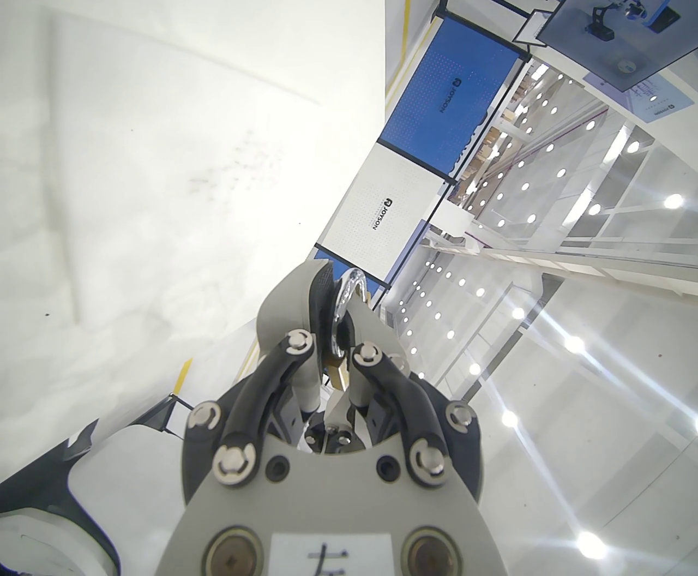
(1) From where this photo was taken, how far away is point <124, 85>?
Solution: 0.13 metres
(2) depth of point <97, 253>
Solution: 0.17 metres
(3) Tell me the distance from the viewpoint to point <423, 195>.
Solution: 3.10 metres
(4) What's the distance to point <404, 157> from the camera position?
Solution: 3.07 metres
